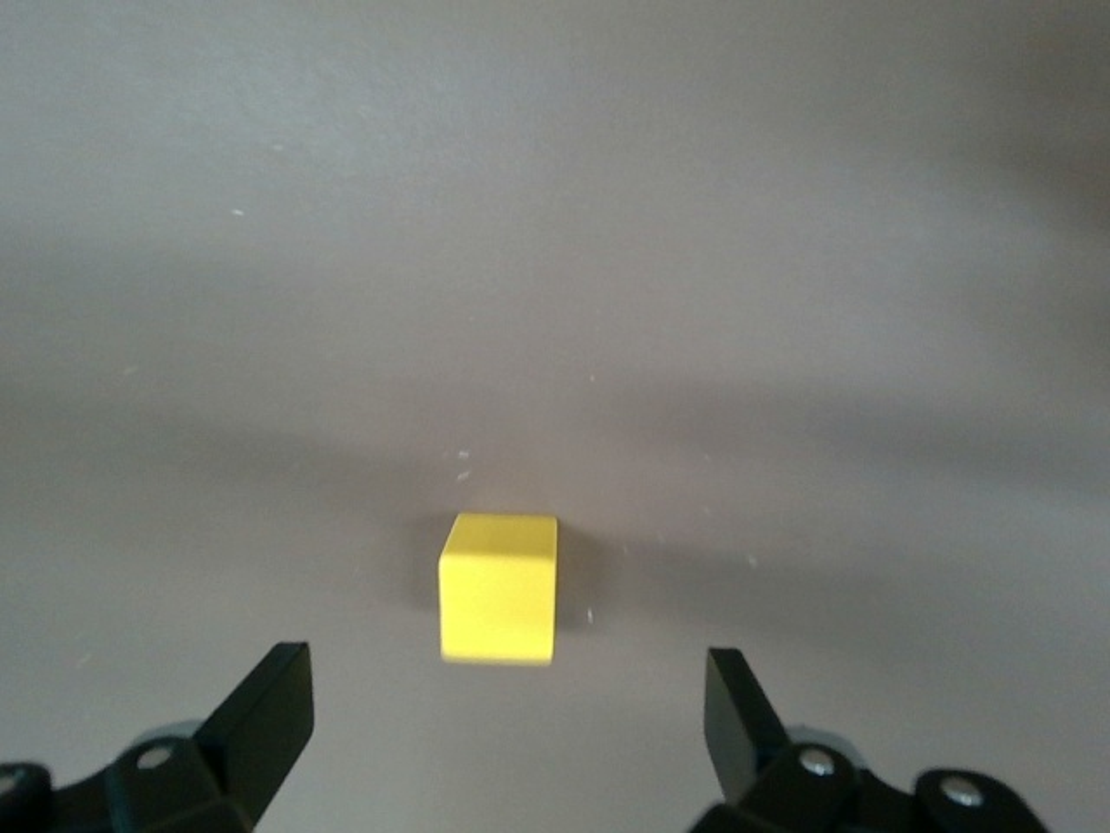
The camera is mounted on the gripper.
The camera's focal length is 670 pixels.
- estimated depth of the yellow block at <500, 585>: 0.284 m
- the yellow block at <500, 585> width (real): 0.050 m
